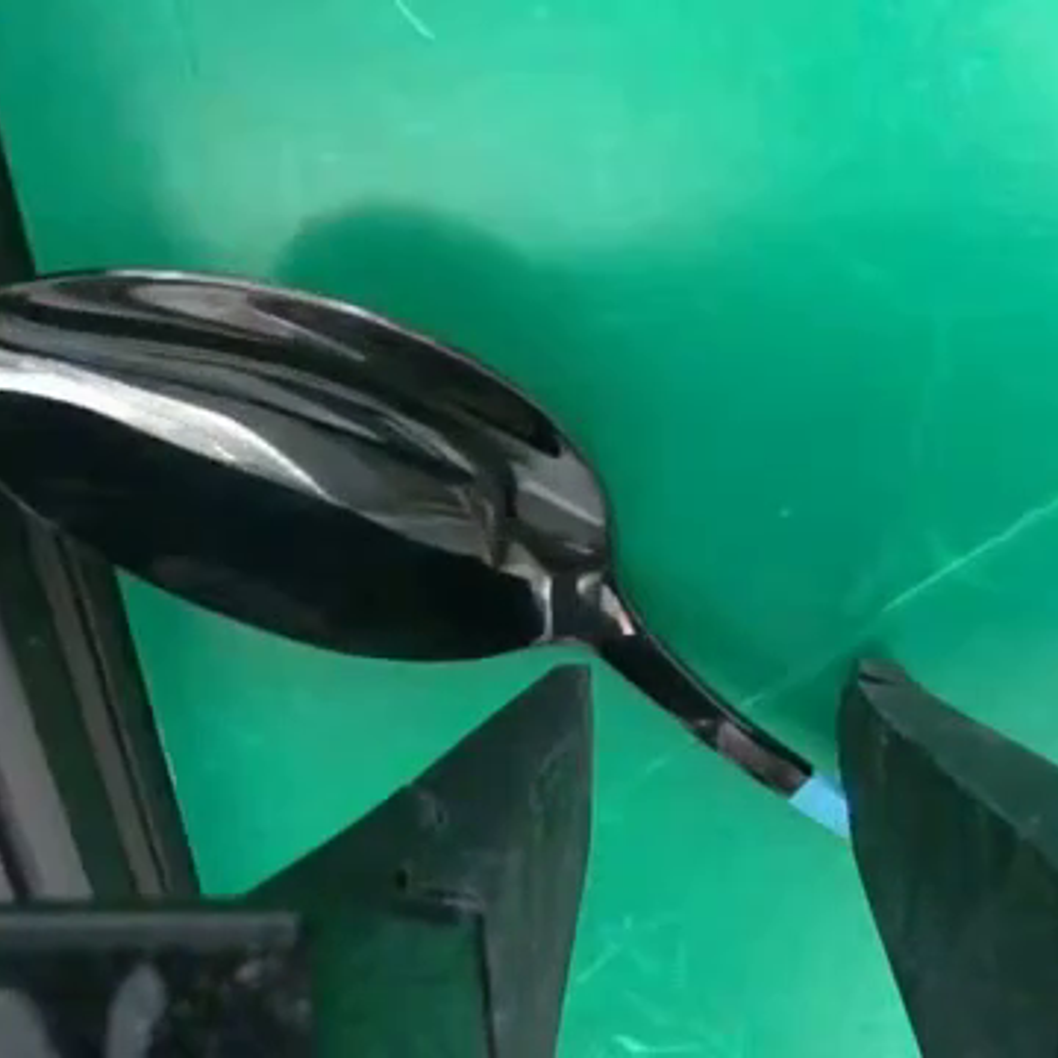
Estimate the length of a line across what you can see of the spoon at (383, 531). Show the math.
Physical size ≈ 3.4 cm
Opposite edges: (345, 649), (445, 348)
Size in the image = sqrt((445 - 345)^2 + (649 - 348)^2) = 317 px
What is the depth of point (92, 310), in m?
0.089
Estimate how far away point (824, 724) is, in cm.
12.2
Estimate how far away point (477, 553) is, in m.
0.097
